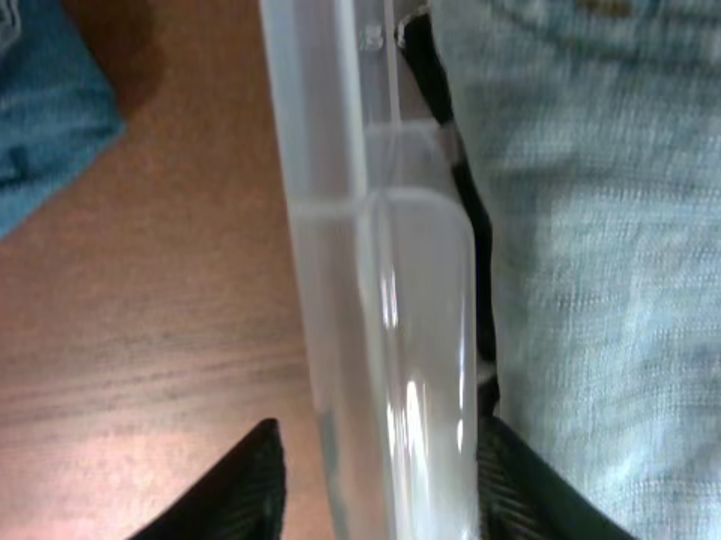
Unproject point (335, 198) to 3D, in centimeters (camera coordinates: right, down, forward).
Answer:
(-0.9, -2.8, 19.3)

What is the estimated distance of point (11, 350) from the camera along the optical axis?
8.49 inches

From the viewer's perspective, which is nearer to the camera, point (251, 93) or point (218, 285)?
point (251, 93)

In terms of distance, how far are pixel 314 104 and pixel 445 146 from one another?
0.167ft

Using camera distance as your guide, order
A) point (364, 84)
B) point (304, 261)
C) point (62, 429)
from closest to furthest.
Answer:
point (364, 84), point (304, 261), point (62, 429)

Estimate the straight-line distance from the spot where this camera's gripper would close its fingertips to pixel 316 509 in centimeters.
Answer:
17.0

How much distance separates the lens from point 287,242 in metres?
0.197

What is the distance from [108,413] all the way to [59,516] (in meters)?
0.070

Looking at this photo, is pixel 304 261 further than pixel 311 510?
No

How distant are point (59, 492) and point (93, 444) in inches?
1.42

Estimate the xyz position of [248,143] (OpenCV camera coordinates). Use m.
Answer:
(-0.042, -0.048, 0.185)

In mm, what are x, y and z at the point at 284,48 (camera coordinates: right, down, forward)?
(-27, -79, 174)

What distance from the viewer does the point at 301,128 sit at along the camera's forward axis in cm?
18.4

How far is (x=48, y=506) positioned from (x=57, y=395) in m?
0.065

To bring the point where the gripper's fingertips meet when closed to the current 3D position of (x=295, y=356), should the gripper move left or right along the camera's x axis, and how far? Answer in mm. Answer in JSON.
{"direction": "left", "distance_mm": 32}

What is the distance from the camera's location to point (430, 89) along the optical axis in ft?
0.570

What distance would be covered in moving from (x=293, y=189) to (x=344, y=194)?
20 millimetres

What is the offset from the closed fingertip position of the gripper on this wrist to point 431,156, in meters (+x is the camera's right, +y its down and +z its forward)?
(0.023, -0.076, 0.087)

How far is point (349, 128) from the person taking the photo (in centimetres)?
18.4

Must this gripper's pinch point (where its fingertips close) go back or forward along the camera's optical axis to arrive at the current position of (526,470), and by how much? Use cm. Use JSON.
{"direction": "back", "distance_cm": 2.5}

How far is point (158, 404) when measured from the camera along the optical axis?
0.223m

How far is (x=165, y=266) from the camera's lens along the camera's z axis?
0.201m

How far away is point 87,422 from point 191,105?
0.151 meters

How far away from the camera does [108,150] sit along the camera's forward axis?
0.188m

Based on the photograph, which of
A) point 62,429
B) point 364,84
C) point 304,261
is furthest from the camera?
point 62,429

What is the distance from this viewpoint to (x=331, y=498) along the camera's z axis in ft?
0.779
